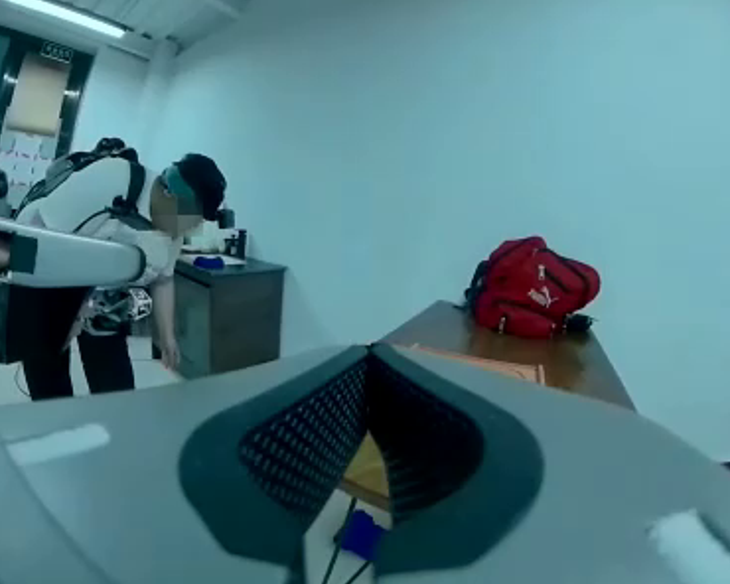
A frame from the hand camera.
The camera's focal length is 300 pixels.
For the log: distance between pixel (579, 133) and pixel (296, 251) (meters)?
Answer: 1.45 m
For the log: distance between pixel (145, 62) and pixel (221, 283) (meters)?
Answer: 3.35 m
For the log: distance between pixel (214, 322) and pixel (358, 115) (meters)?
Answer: 1.23 m
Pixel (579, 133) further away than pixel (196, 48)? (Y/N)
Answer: N
